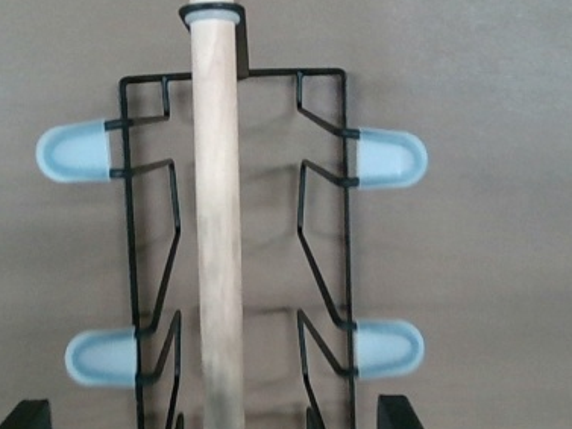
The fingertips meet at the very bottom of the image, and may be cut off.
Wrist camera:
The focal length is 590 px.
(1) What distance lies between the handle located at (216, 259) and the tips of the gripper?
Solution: 43 millimeters.
